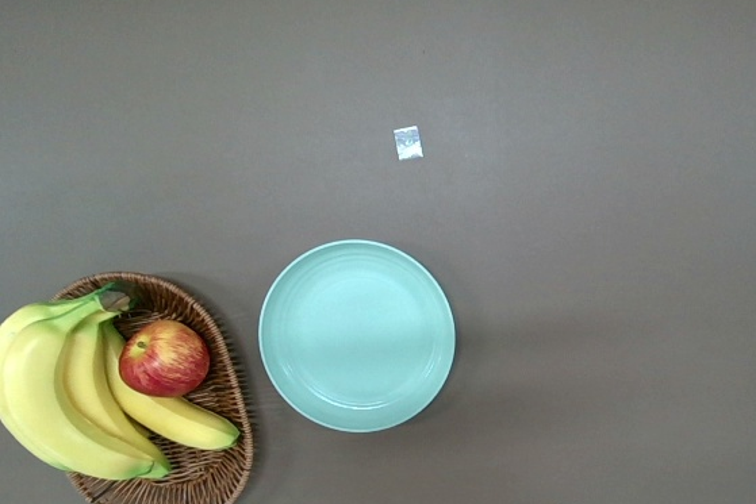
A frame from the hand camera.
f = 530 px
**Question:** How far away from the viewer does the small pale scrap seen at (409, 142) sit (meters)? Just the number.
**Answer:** 0.516

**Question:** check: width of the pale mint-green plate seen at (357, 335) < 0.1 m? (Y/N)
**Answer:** N

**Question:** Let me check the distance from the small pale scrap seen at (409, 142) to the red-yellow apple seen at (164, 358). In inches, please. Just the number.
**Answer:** 12.2

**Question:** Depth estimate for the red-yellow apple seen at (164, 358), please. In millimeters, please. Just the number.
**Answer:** 478

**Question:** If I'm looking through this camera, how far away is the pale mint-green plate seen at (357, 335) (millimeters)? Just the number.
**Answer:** 546

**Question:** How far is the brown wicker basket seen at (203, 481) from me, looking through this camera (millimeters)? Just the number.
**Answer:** 567

